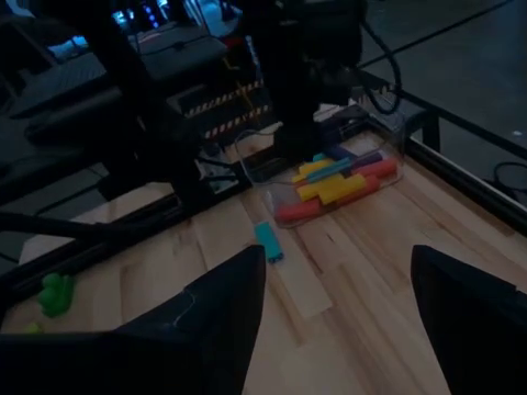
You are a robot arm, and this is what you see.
[request] Looking from the camera, where would a wedge on the red block located at (298, 212) stop it from drifting sideways into the green block located at (58, 284), left or right?
(1) right (2) left
[reply] (2)
[request] For the green block located at (58, 284) to have a smaller x coordinate than the red block located at (298, 212), which way must the x-axis increase across the image: right or left?
(1) left (2) right
[reply] (2)
[request] Which of the red block located at (298, 212) or the green block located at (58, 284) would a wiper moving downward from the image's top border reach sooner?
(1) the red block (2) the green block
[reply] (1)
